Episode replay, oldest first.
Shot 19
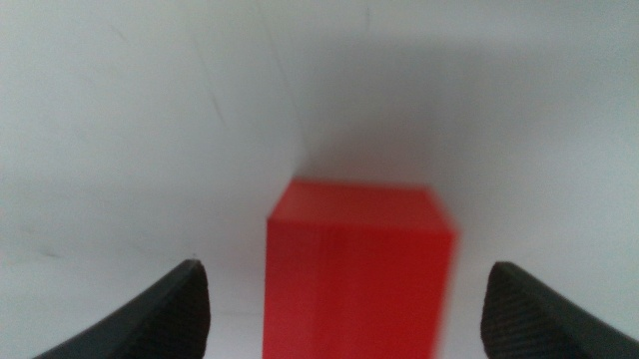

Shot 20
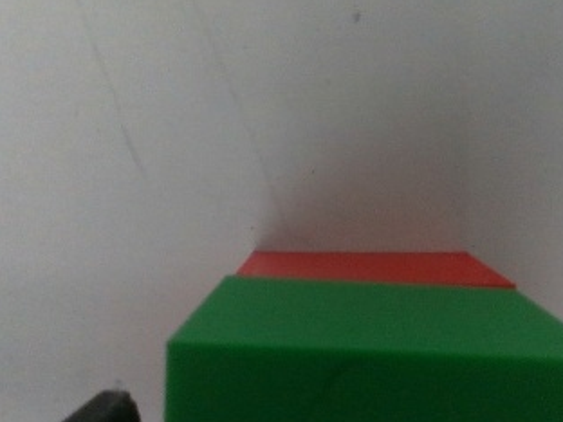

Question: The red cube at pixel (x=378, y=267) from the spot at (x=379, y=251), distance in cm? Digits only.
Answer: 1.6

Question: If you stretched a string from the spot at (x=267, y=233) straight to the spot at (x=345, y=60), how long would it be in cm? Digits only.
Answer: 4.1

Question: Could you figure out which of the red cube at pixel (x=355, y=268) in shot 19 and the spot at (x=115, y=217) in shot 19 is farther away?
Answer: spot at (x=115, y=217) in shot 19

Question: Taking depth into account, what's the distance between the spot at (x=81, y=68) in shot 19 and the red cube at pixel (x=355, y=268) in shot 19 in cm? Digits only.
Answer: 12.1

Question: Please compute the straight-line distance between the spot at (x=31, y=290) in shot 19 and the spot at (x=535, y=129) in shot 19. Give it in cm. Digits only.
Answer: 20.4

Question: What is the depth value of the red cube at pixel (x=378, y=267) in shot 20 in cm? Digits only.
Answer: 16.5

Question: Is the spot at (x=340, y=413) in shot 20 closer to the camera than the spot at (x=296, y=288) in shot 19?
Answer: yes

